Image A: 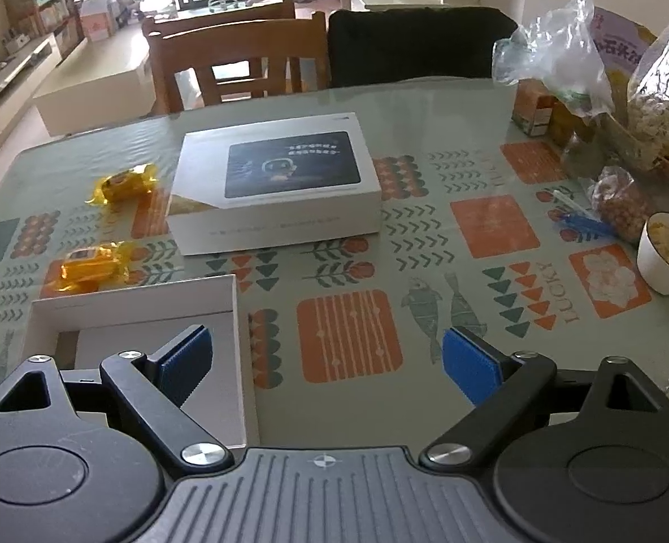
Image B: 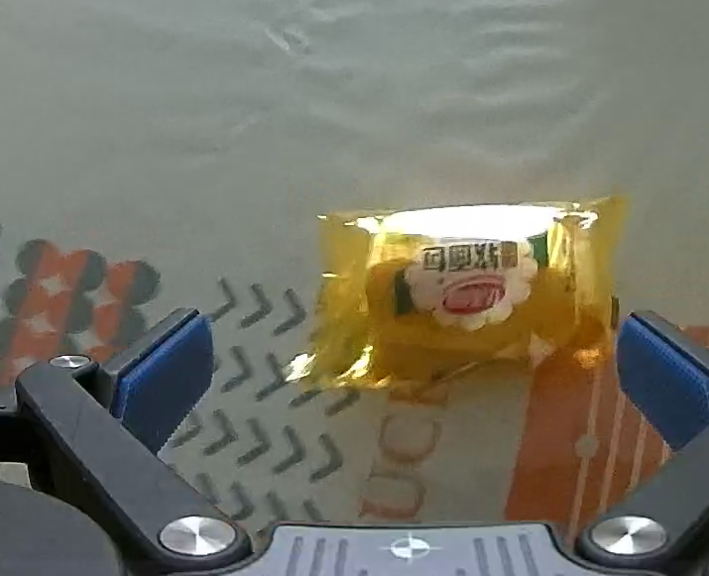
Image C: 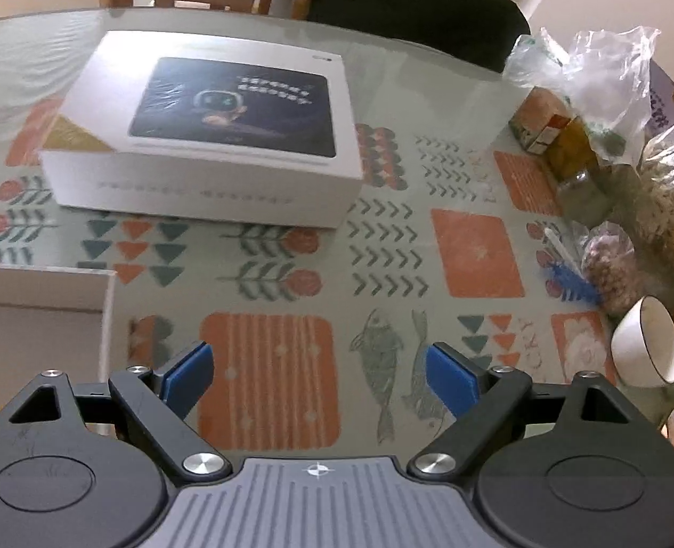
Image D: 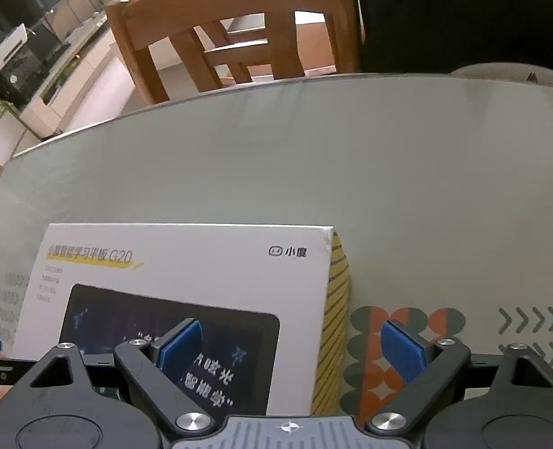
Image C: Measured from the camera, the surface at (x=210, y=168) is 264 mm away.
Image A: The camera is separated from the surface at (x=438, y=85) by 761 mm.
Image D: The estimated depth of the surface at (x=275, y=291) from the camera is 162 mm.
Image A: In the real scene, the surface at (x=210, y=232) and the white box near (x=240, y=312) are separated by 129 mm, point to point.
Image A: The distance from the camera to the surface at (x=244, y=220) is 472 mm.
